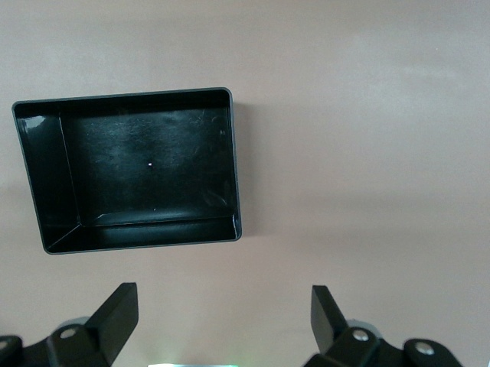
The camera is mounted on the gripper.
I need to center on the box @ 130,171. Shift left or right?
left
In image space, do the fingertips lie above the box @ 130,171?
no
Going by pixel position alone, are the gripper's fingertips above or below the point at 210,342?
above
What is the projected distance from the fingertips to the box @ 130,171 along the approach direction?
398 millimeters
